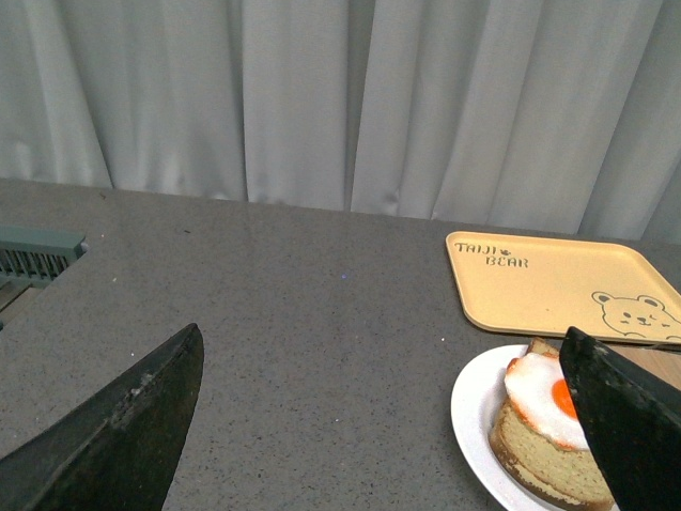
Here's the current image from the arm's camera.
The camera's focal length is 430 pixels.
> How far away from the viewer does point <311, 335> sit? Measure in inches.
About 19.2 inches
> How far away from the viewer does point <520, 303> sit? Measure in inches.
About 21.9 inches
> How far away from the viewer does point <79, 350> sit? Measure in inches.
About 17.6 inches
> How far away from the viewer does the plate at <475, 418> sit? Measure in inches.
About 14.8 inches
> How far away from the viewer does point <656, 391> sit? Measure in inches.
About 2.9 inches
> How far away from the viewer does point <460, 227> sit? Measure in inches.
About 28.8 inches
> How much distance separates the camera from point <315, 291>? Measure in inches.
About 22.0 inches
